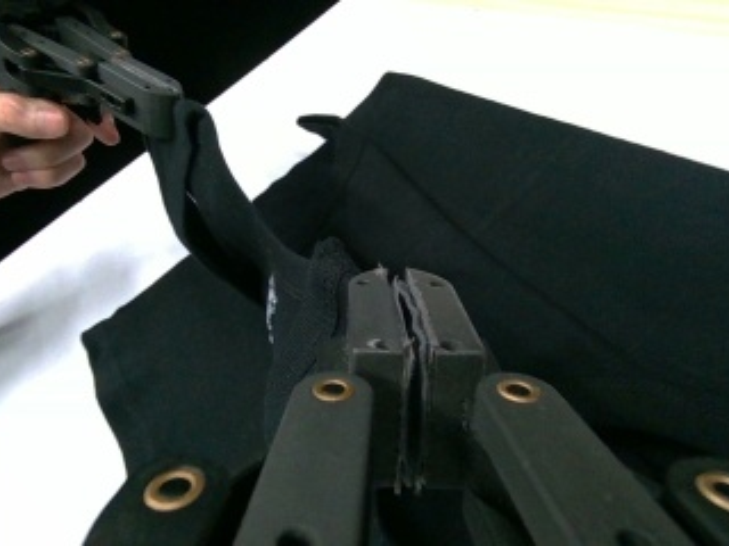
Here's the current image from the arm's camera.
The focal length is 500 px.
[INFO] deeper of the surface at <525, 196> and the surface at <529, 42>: The surface at <529, 42>.
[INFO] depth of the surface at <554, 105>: 30.6 centimetres.
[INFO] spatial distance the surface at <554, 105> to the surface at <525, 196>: 8.2 centimetres.
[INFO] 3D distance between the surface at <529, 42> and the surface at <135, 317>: 34.2 centimetres.
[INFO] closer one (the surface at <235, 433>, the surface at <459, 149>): The surface at <235, 433>.
